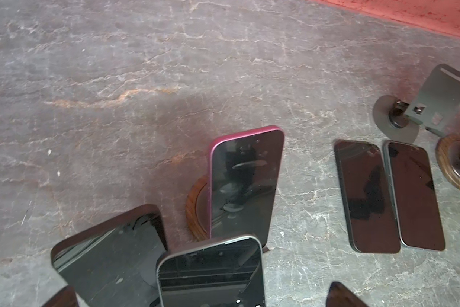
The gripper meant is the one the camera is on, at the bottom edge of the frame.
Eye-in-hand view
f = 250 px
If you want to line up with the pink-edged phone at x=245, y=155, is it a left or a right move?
right
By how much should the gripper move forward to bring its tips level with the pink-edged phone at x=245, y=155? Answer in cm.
12.6 centimetres
